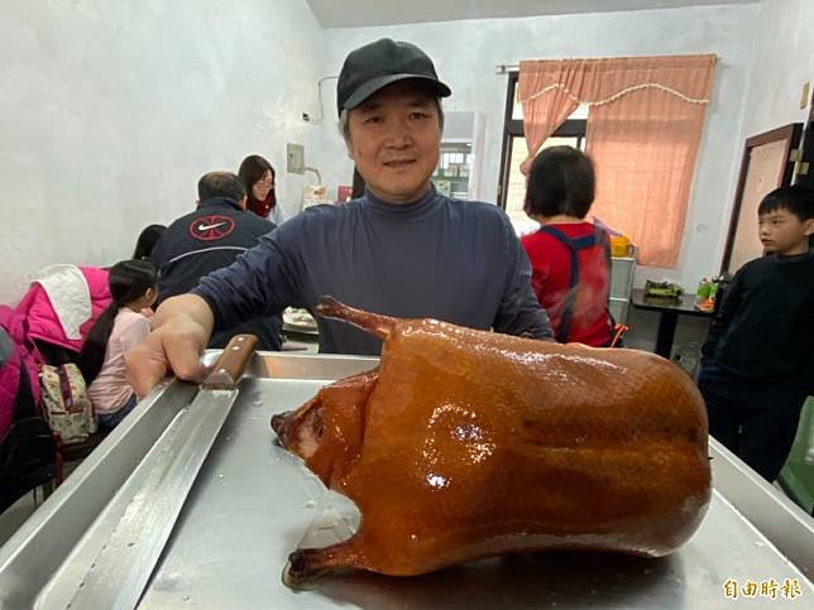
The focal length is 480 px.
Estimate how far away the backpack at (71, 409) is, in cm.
177.7
